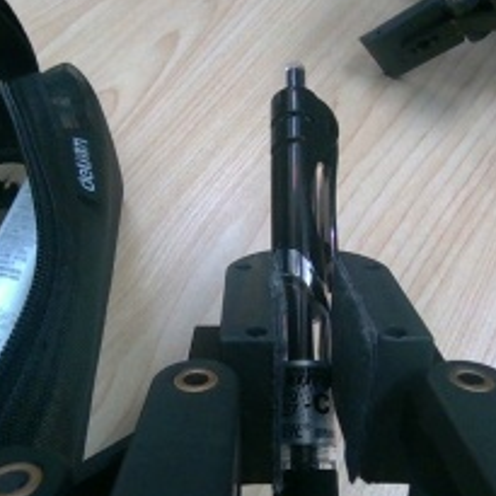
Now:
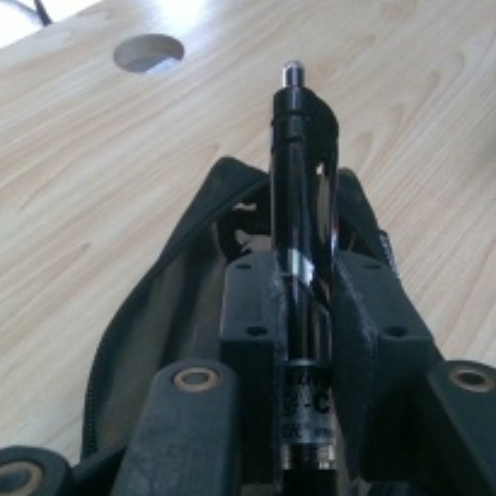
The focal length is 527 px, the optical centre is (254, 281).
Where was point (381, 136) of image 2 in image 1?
[189, 34]
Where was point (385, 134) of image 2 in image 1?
[195, 31]
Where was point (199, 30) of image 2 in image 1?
out of view
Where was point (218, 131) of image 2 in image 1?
out of view
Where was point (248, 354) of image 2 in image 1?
on the gripper
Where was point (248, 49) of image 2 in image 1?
out of view
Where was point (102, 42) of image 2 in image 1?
out of view
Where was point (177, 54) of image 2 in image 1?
out of view
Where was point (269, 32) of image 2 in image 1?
out of view
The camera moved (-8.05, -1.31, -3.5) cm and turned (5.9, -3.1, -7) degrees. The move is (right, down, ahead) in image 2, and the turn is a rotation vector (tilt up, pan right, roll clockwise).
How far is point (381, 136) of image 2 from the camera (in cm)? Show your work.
In image 1: (189, 34)
Lens distortion: small
With the camera's turn undone = (189, 34) rotated by (-5.9, 3.1, 7) degrees = (246, 94)
Disparity in x = 246 - 381 = -135 px
Pixels from centre = 246 - 254 = -8 px
Depth = (focal length * move right - pixels from centre * move ahead) / disparity = (527 * (-8.05) - (-8) * (-3.5)) / (-135) = (-4242.35 - 28) / (-135) = -4270.35 / (-135) = 31.6 cm
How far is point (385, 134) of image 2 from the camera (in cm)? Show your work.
In image 1: (195, 31)
Lens distortion: small
With the camera's turn undone = (195, 31) rotated by (-5.9, 3.1, 7) degrees = (252, 92)
Disparity in x = 252 - 385 = -133 px
Pixels from centre = 252 - 254 = -2 px
Depth = (focal length * move right - pixels from centre * move ahead) / disparity = (527 * (-8.05) - (-2) * (-3.5)) / (-133) = (-4242.35 - 7) / (-133) = -4249.35 / (-133) = 32.0 cm
